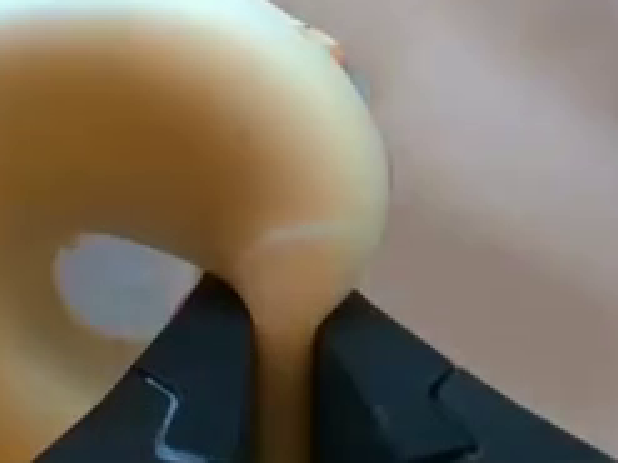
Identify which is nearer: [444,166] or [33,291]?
[33,291]

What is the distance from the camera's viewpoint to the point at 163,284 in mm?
213

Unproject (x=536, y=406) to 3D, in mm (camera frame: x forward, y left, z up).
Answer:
(233, -60, -47)

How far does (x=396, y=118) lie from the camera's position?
234mm

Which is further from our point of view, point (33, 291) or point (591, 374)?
point (591, 374)

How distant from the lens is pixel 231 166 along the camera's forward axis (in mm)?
90

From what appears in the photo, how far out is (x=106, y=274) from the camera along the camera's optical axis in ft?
0.688

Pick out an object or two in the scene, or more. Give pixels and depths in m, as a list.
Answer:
- pale yellow donut [86, 203]: 0.096 m

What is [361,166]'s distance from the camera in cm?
9.4

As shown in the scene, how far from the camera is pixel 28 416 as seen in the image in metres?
0.101

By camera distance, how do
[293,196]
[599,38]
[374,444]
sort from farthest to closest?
[599,38]
[293,196]
[374,444]

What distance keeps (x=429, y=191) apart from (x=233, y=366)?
0.540ft

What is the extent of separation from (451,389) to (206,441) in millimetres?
23

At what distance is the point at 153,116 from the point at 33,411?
0.042 meters

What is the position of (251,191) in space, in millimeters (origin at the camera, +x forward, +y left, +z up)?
(90, 7, 5)

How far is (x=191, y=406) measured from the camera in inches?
2.66

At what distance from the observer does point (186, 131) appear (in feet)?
0.293
